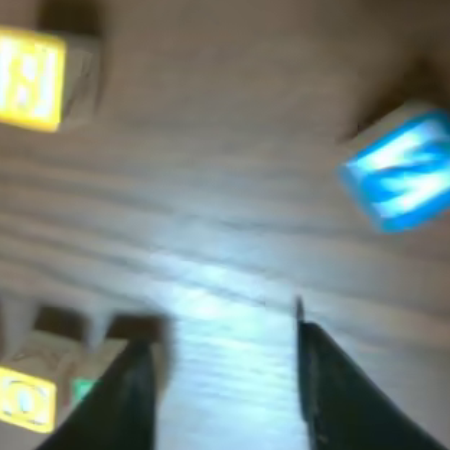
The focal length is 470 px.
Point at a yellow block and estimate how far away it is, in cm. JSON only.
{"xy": [25, 54], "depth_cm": 15.8}
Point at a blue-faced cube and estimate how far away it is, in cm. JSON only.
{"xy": [413, 173], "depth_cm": 14.4}
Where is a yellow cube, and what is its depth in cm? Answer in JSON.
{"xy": [32, 378], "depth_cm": 20.4}
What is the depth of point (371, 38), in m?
0.16
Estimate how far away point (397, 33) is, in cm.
16.1
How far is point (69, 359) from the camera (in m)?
0.22
